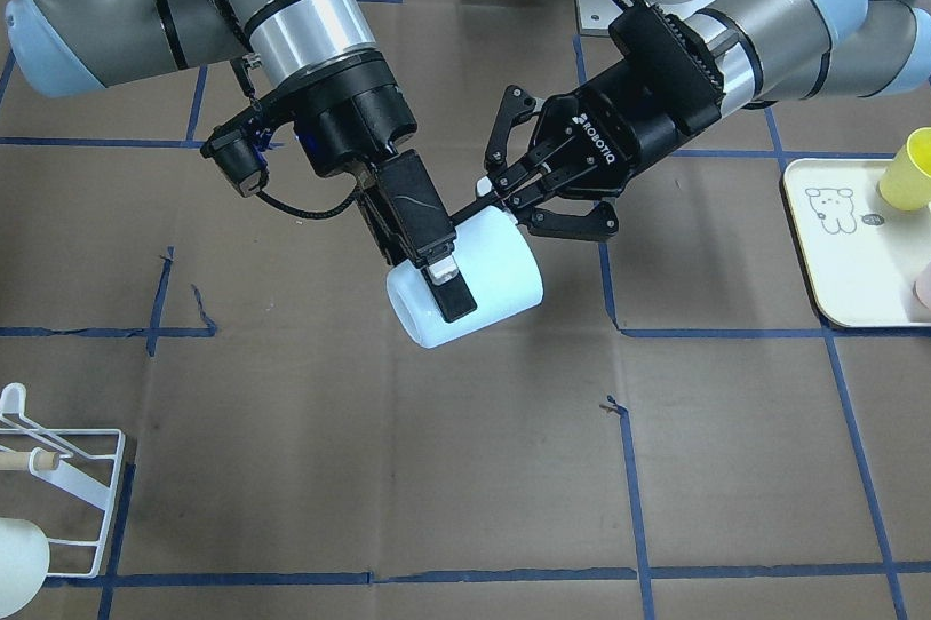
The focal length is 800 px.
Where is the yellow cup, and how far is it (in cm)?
(930, 164), 93.5 cm
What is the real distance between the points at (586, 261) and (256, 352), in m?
0.376
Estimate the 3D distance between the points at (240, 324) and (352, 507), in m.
0.227
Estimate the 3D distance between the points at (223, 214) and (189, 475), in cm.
28.9
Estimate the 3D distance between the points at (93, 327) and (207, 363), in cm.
12.8
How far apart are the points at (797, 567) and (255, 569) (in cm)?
50.8
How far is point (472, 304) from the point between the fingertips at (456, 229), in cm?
7.0
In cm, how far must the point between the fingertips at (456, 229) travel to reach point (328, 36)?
15.4
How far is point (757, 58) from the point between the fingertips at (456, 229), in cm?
23.6
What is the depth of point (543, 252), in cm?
91.0
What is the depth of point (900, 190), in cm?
93.0
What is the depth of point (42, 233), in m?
0.896
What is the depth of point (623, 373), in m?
0.838
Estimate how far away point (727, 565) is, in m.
0.749
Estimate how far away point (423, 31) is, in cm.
106.8
